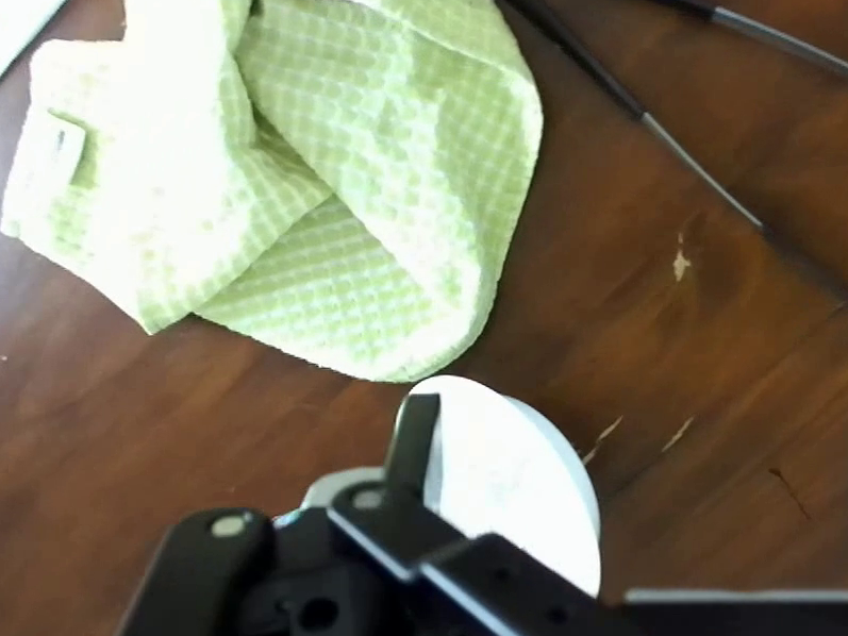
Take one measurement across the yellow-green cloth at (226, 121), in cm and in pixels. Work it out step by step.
True size: about 28.5 cm
Endpoints: (31, 79), (529, 188)
Size in the image = sqrt((529 - 31)^2 + (188 - 79)^2) = 510 px
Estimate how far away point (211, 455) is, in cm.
46.3
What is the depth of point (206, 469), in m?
0.465
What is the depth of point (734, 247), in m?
0.391
